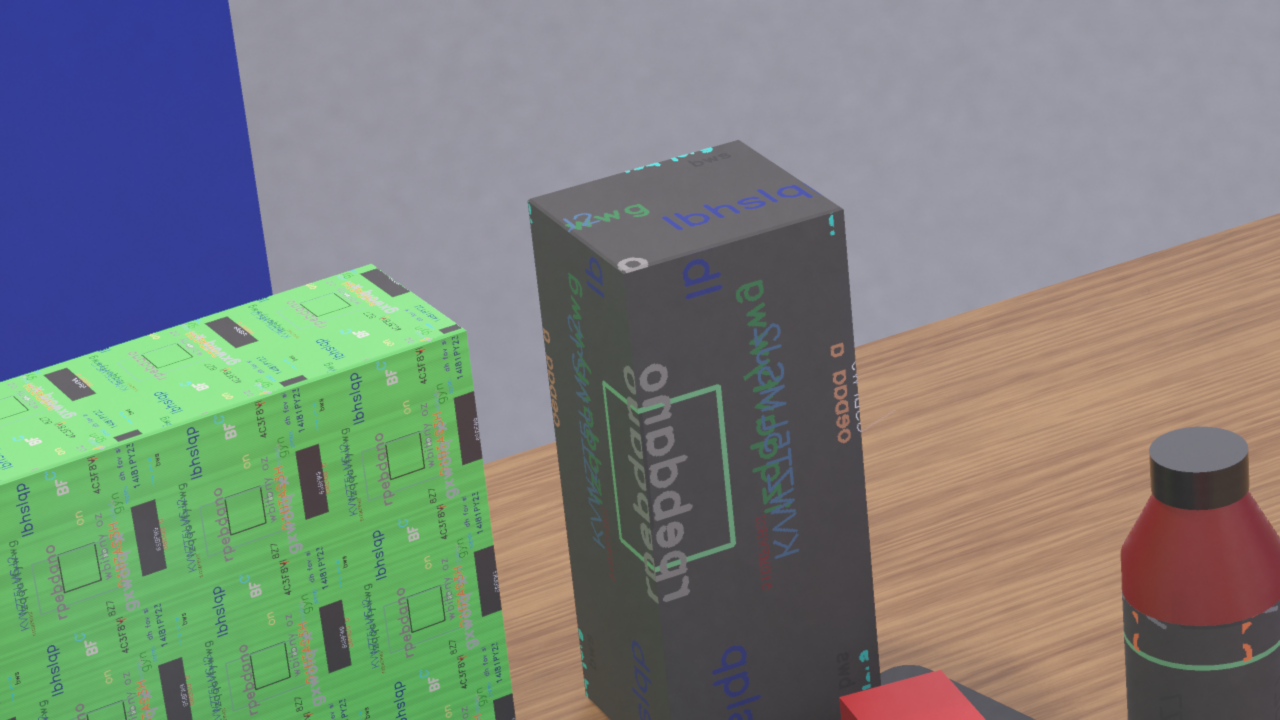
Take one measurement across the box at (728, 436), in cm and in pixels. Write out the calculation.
True size ≈ 10.2 cm
Edge pixels: (558, 457), (859, 421)
Apparent size = √((859 − 558)² + (457 − 421)²) = 303 px
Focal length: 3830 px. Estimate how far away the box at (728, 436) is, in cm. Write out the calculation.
Distance from the camera = focal length × true size / apparent size = 3830 × 10.2 / 303 = 128.9 cm
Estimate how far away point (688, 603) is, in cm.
121.5
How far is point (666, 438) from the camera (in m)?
1.188
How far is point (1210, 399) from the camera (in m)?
1.451
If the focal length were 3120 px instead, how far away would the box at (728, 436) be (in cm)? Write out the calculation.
Distance from the camera = focal length × true size / apparent size = 3120 × 10.2 / 303 = 105.0 cm
